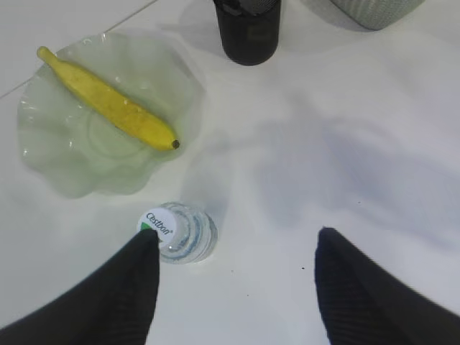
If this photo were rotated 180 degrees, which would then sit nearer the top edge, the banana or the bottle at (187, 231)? the bottle
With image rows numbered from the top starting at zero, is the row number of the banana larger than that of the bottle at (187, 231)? no
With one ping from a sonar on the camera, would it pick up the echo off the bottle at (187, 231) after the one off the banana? no
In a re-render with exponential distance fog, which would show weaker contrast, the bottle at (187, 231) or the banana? the banana
